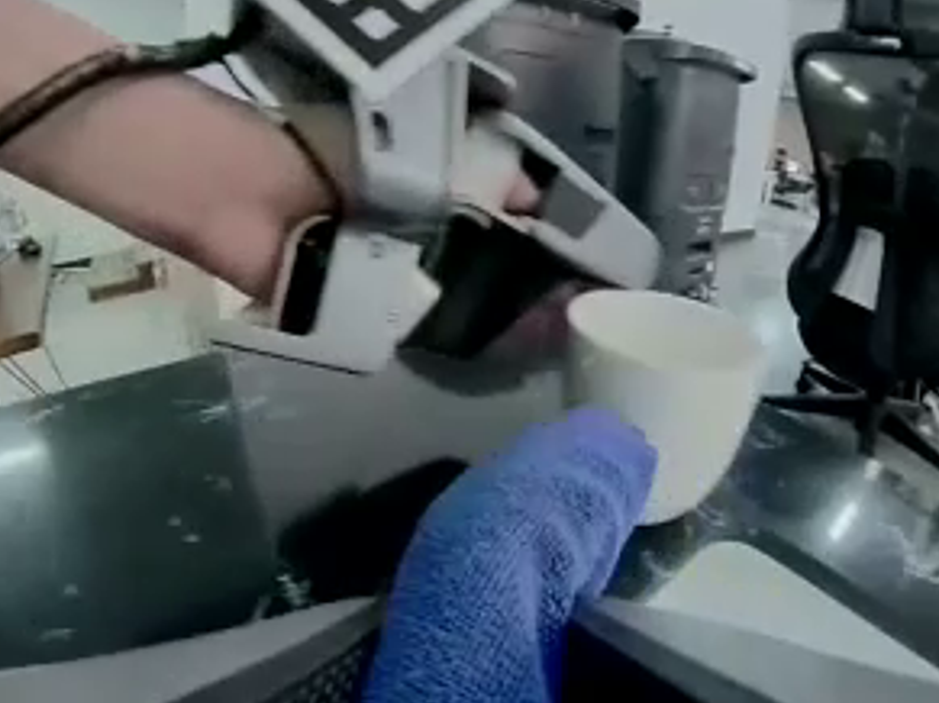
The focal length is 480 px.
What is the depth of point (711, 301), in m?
1.868
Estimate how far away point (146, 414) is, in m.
0.236
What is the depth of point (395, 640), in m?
0.080
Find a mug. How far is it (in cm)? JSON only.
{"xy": [659, 391], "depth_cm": 16.8}
